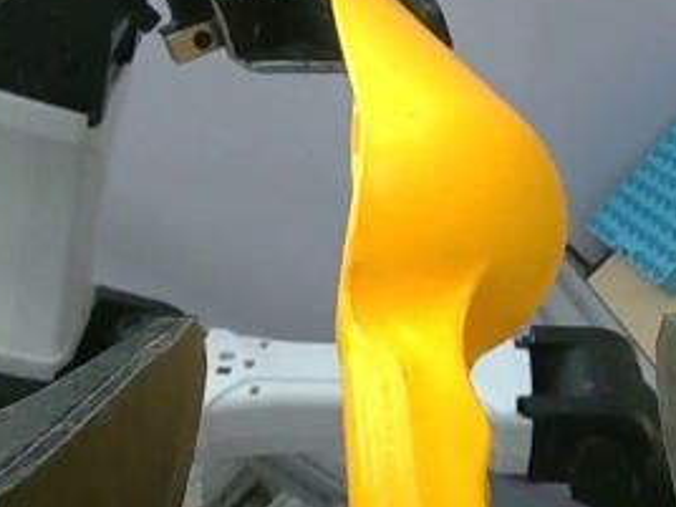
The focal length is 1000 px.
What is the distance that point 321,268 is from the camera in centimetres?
84.3

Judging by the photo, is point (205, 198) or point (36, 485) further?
point (205, 198)

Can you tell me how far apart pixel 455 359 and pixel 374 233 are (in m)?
0.026

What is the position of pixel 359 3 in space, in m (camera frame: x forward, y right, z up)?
(0.213, 0.005, 0.054)

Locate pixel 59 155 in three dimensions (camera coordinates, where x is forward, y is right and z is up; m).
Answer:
(0.439, -0.119, 0.043)

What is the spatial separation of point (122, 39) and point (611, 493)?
350 mm

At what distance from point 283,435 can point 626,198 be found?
0.401m

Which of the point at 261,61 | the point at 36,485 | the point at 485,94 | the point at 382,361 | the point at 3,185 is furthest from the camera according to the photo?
the point at 3,185

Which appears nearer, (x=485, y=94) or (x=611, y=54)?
(x=485, y=94)

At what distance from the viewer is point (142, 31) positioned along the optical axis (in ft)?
1.376

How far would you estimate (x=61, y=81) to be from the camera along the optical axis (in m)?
0.411

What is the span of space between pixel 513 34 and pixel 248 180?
0.241m

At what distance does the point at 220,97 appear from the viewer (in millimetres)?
770

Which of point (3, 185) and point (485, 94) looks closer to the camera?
point (485, 94)

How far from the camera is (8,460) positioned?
0.094 m

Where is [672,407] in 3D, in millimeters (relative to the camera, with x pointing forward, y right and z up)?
(134, 46, -21)

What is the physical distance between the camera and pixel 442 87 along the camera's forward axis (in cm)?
18.6

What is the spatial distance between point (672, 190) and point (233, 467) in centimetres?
61.1

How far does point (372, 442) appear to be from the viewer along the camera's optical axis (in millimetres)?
151

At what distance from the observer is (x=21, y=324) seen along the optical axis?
0.506 meters

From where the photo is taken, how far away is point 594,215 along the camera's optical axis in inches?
33.68

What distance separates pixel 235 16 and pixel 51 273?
234 millimetres

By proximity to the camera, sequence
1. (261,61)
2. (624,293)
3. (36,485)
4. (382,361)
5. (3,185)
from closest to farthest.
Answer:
(36,485) < (382,361) < (261,61) < (3,185) < (624,293)
